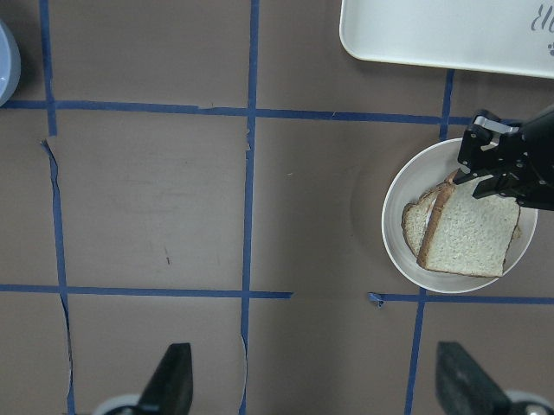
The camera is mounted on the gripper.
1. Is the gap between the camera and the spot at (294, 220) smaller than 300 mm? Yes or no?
no
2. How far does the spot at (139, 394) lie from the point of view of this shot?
It's roughly 561 mm from the lens.
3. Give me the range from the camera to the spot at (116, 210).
Around 508 mm.
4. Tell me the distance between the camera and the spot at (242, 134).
Close to 494 mm.
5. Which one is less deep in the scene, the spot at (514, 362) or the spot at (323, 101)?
That would be the spot at (323, 101).
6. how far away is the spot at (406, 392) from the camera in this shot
Looks like 578 mm.
